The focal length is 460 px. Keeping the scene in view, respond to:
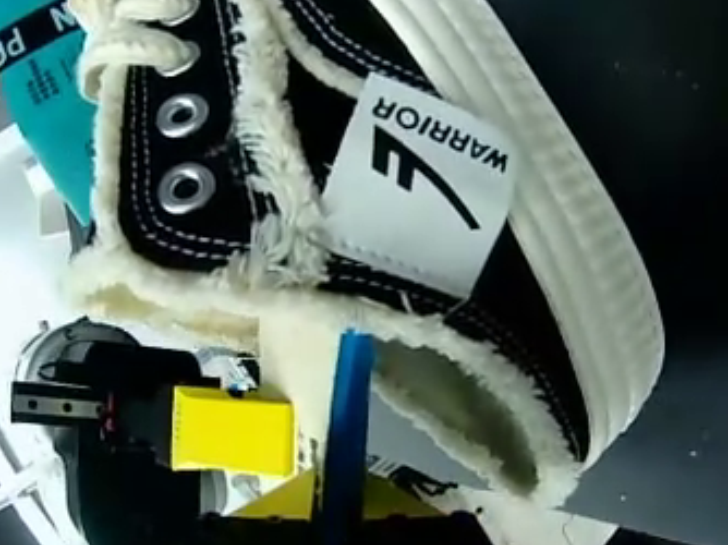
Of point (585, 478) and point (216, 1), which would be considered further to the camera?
point (585, 478)

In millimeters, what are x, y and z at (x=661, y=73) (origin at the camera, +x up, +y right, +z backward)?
(43, 65, -77)

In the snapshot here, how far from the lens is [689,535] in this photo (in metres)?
0.124

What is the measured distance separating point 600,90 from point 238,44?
0.085m

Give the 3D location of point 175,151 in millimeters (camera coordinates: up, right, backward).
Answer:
(25, -38, -85)

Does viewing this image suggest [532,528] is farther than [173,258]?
Yes

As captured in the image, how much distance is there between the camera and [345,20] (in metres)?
0.094

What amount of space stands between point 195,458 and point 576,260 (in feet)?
0.385

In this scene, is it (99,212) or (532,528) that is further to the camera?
(532,528)

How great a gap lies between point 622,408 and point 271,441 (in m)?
0.097

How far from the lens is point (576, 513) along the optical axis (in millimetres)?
187

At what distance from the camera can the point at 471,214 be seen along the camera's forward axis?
0.287 ft

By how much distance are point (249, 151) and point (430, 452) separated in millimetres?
286

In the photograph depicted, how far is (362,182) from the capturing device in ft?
0.277

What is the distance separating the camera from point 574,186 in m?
0.099

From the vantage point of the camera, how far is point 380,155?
8.5 cm

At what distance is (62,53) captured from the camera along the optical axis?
0.343 m
